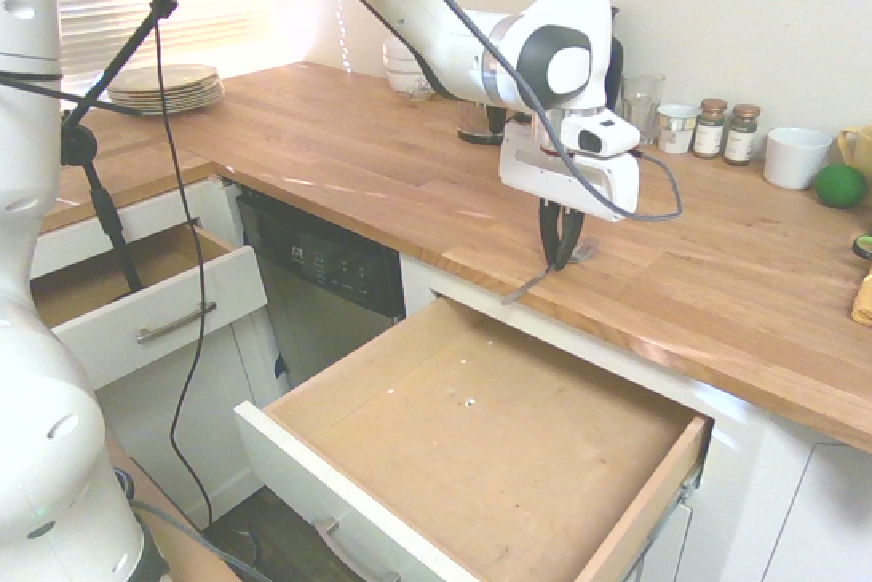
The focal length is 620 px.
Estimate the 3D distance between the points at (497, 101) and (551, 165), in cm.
14.3
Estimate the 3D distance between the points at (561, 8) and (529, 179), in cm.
22.6
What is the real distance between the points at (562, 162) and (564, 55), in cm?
16.1
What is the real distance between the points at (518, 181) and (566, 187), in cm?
8.1
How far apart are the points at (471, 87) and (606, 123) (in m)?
0.160
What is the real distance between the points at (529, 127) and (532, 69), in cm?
18.8
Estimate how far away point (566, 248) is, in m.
0.811
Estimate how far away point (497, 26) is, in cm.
62.8
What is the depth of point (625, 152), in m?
0.716
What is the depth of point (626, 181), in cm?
70.9
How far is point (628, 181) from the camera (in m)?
0.711
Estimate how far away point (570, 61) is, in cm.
63.0
